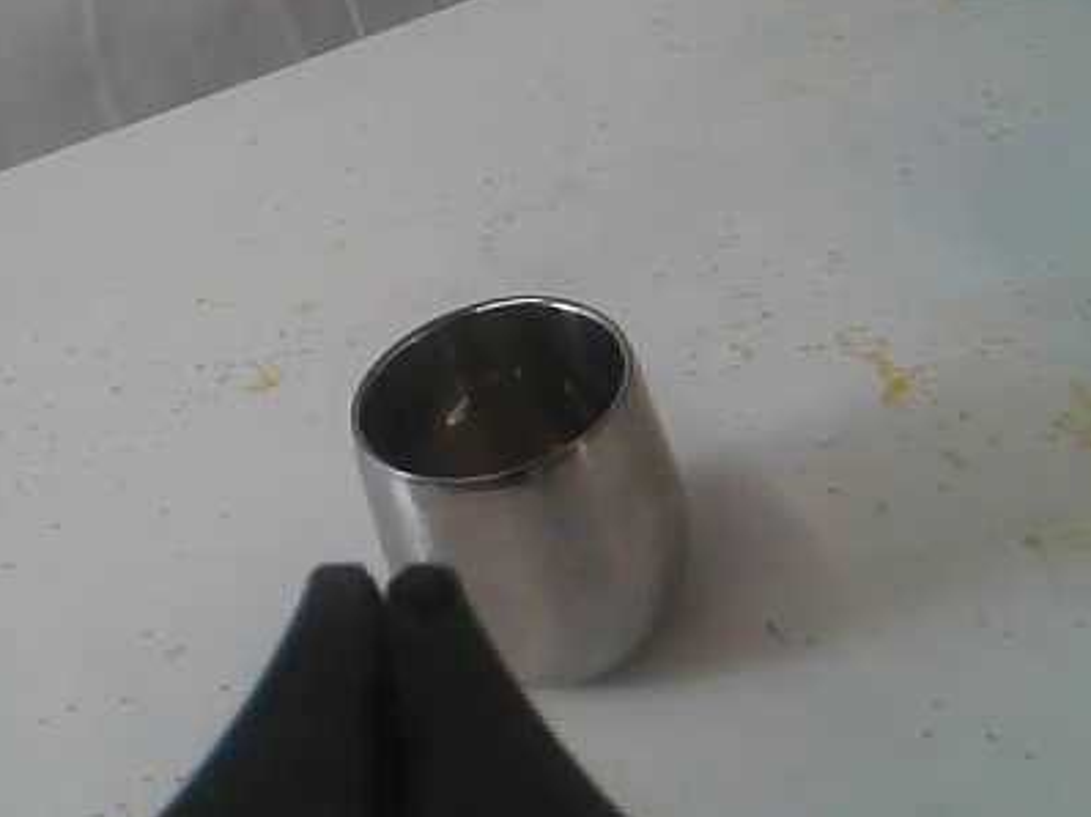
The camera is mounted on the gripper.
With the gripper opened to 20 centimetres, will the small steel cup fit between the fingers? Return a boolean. True
